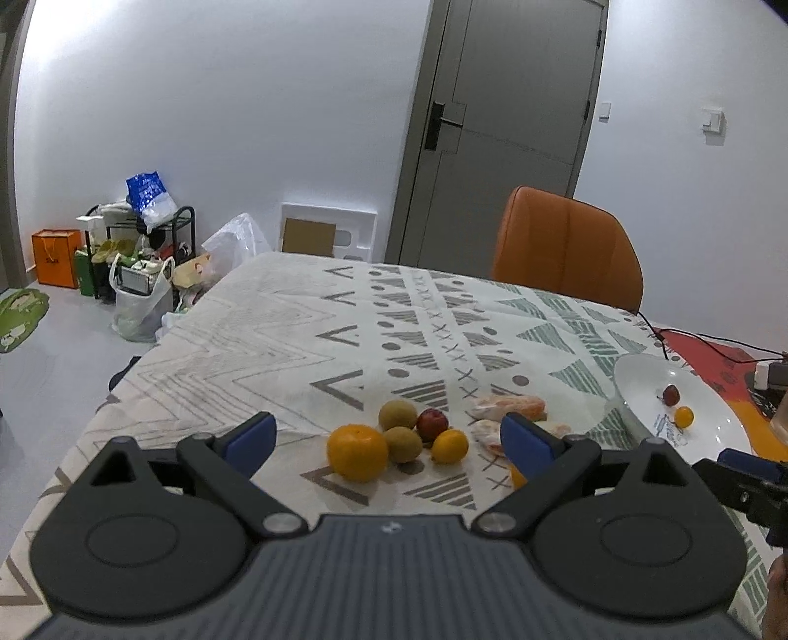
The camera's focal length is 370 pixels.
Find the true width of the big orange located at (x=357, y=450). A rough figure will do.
A grasp on the big orange located at (x=357, y=450) requires a jaw opening of about 0.04 meters.
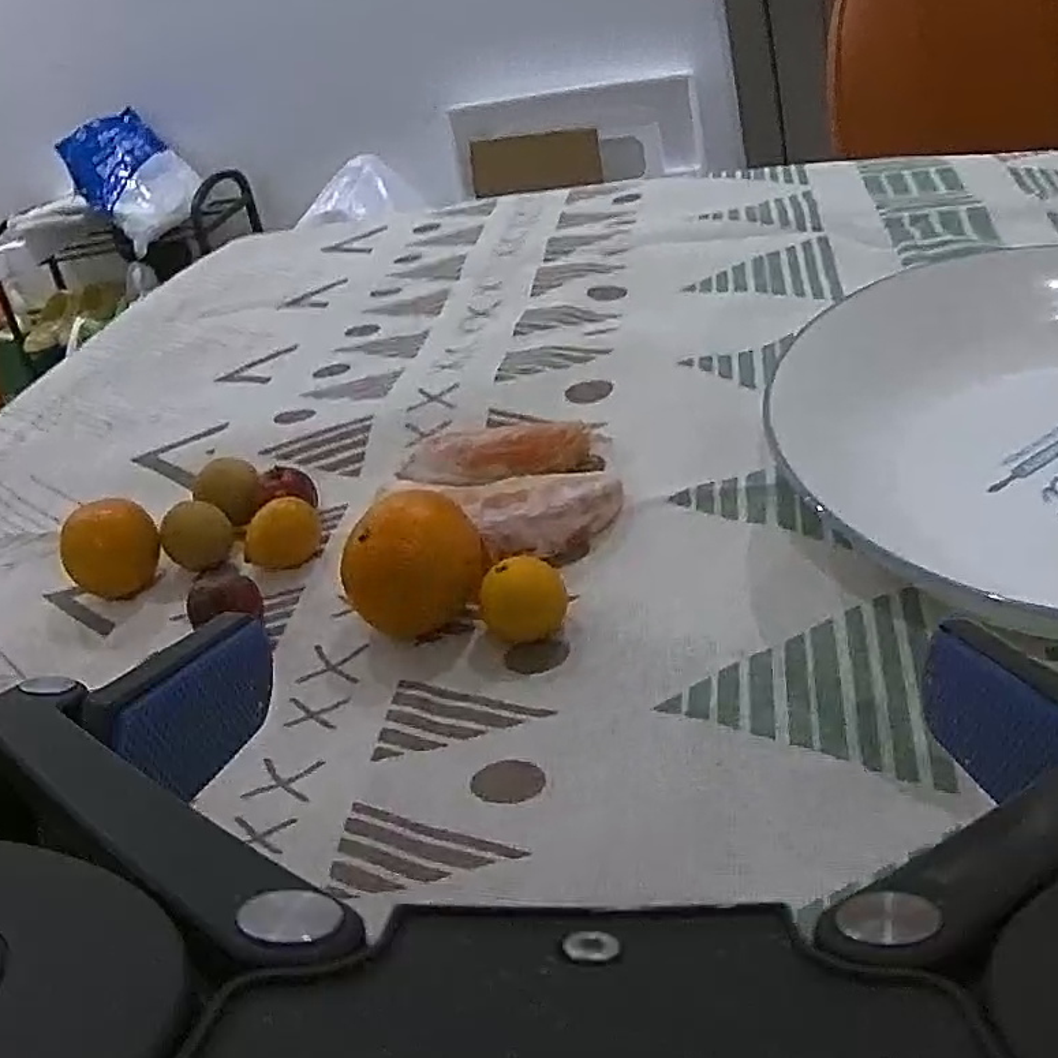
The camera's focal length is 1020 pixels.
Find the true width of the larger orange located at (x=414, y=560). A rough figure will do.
A grasp on the larger orange located at (x=414, y=560) requires a jaw opening of about 0.04 meters.
